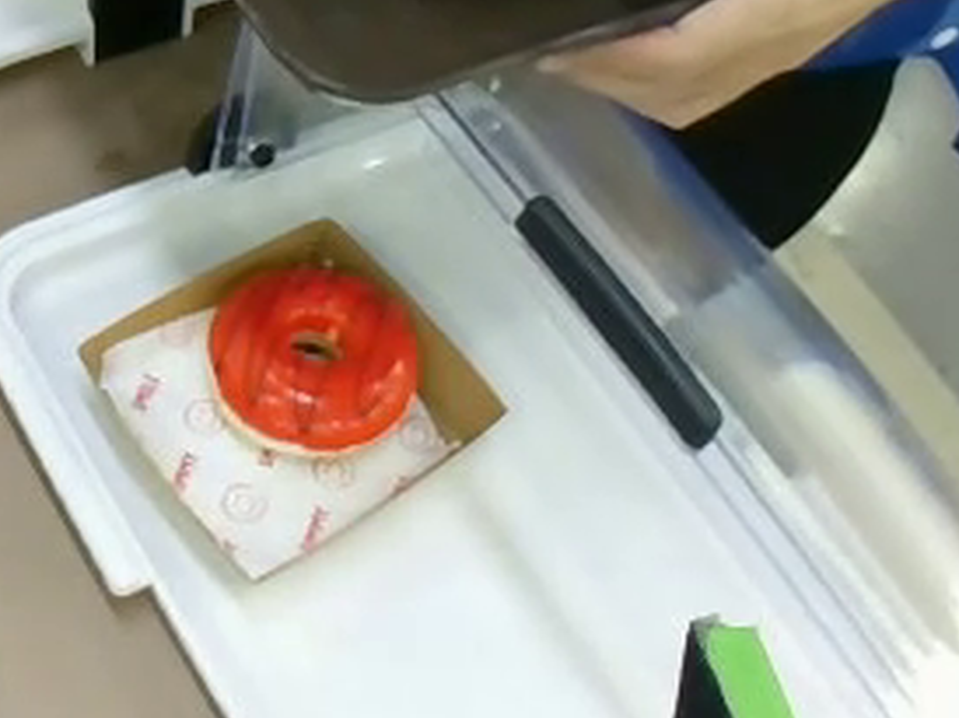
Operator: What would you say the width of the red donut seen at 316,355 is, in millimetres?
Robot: It measures about 88 mm.
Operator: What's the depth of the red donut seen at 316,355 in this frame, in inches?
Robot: Roughly 22 in from the viewpoint.
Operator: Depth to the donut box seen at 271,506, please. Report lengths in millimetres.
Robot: Around 530 mm.
